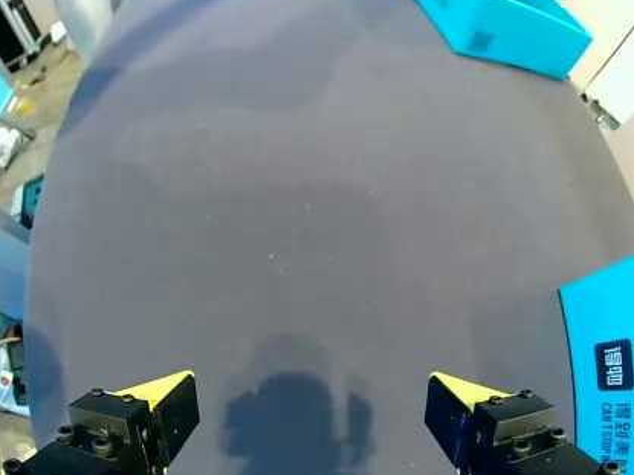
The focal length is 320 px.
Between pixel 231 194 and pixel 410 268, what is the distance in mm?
196

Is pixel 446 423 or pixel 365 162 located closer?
pixel 446 423

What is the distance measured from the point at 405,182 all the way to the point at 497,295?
6.29 inches

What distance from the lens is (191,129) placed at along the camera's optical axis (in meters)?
0.35

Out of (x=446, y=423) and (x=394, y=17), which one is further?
(x=394, y=17)

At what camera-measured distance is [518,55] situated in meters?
0.44

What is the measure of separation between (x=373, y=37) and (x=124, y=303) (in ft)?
1.68

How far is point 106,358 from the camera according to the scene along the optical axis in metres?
0.25

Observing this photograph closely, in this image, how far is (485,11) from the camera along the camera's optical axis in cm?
35.9

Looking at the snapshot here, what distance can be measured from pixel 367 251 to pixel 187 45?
429mm

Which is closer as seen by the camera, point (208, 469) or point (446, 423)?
point (446, 423)

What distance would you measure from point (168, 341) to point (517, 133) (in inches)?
20.52

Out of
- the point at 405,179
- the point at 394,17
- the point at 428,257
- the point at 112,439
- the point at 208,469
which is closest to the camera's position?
the point at 112,439

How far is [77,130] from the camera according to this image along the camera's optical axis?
0.35m

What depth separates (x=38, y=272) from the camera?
27.6cm

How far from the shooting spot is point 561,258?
326 millimetres

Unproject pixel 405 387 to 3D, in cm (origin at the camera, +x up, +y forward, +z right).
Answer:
(-13.7, 26.6, 8.2)

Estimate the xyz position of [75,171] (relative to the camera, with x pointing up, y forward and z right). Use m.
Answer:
(0.092, 0.327, -0.312)

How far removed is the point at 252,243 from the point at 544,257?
0.34 meters

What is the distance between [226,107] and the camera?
0.37 metres

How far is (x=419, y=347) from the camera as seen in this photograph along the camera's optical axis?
0.918ft

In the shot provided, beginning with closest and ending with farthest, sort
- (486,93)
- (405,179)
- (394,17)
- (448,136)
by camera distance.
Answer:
(405,179), (448,136), (486,93), (394,17)

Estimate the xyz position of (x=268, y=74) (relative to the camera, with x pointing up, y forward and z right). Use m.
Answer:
(0.224, 0.396, -0.065)
